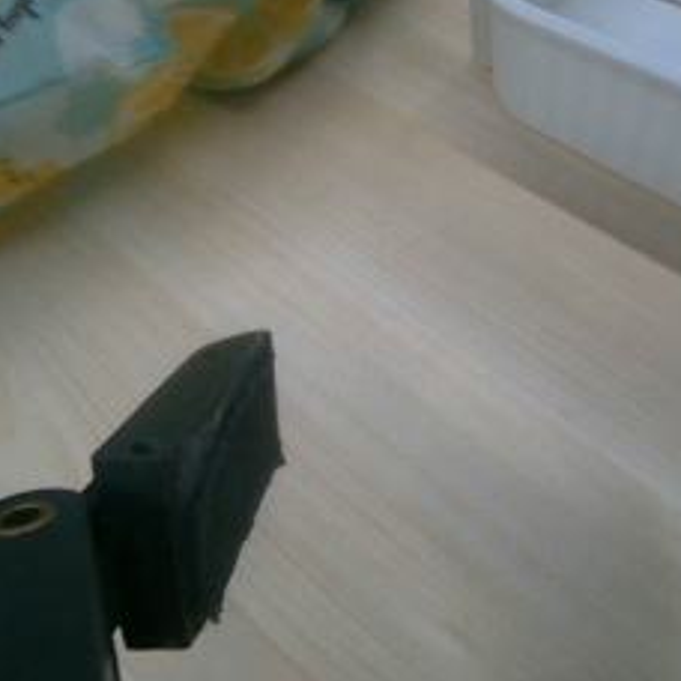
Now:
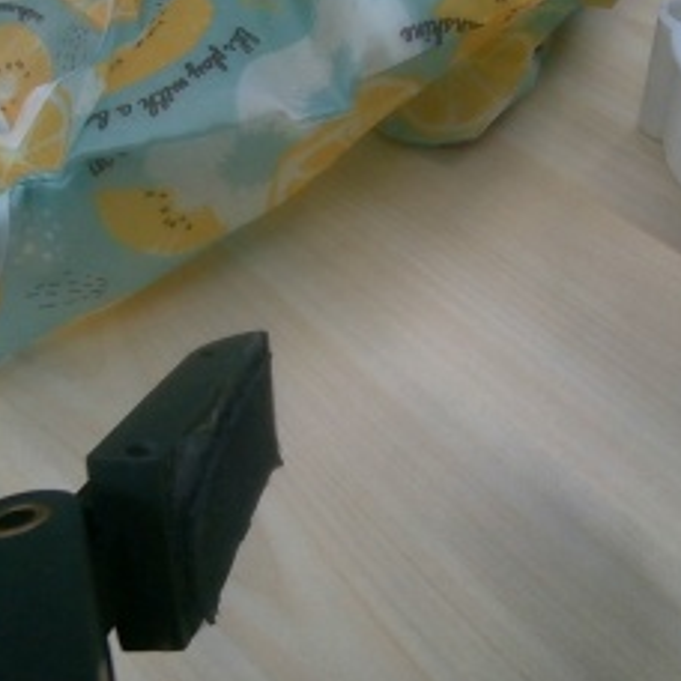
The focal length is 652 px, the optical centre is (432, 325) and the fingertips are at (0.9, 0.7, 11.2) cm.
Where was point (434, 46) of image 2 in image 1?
out of view
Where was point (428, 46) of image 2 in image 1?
out of view
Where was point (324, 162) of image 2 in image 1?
[162, 101]
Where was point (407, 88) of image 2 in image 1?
[217, 16]
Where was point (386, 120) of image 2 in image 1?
[212, 53]
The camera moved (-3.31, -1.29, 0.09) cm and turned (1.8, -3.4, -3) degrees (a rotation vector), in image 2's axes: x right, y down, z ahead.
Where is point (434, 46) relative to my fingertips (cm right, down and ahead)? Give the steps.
Match in image 1: out of view, so can't triangulate
Depth by eye: about 15.6 cm
Right of the camera = (x - centre x) * depth / focal length = (434 - 432) * 15.6 / 652 = 0.0 cm
Down from the camera = (y - centre y) * depth / focal length = (46 - 325) * 15.6 / 652 = -6.7 cm
Offset = (right, down, depth) - fingertips = (0.0, -6.7, 15.6) - (0.9, 0.7, 11.2) = (-0.9, -7.4, 4.4) cm
Would closing now pinch that exact spot? no
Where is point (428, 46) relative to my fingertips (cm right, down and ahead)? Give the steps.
Match in image 1: out of view, so can't triangulate
Depth by eye: about 15.5 cm
Right of the camera = (x - centre x) * depth / focal length = (428 - 432) * 15.5 / 652 = -0.1 cm
Down from the camera = (y - centre y) * depth / focal length = (46 - 325) * 15.5 / 652 = -6.6 cm
Offset = (right, down, depth) - fingertips = (-0.1, -6.6, 15.5) - (0.9, 0.7, 11.2) = (-1.0, -7.3, 4.3) cm
Would closing now pinch that exact spot? no
